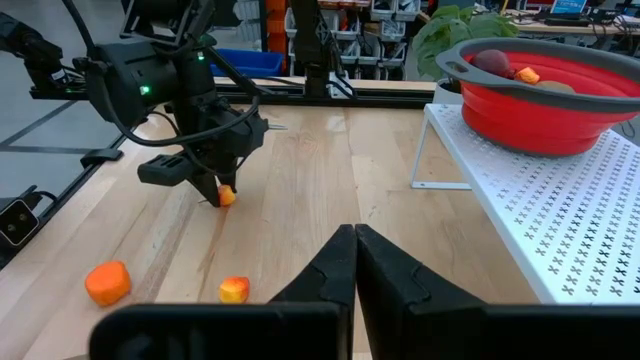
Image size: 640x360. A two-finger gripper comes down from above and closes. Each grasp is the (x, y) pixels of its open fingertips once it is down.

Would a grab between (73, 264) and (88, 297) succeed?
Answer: No

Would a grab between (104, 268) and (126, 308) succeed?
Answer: Yes

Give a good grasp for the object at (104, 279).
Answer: [[81, 306], [141, 272]]

